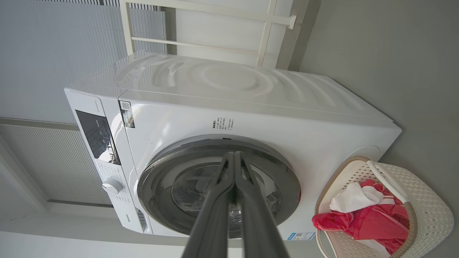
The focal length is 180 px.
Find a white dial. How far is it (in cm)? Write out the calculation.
Position in the image: (112, 186)
Edge pixels: (105, 179), (118, 192)
Size in pixels = sqrt((118 - 105)**2 + (192 - 179)**2) = 18 px
Physical size ~ 5.4 cm
Depth = focal length * physical size / size in pixels = 180 * 5.4 / 18 = 54.0 cm
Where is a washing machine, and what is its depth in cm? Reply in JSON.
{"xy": [251, 108], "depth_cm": 42.4}
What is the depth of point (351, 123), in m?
0.422
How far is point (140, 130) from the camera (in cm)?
42.3
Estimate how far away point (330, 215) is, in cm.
55.4
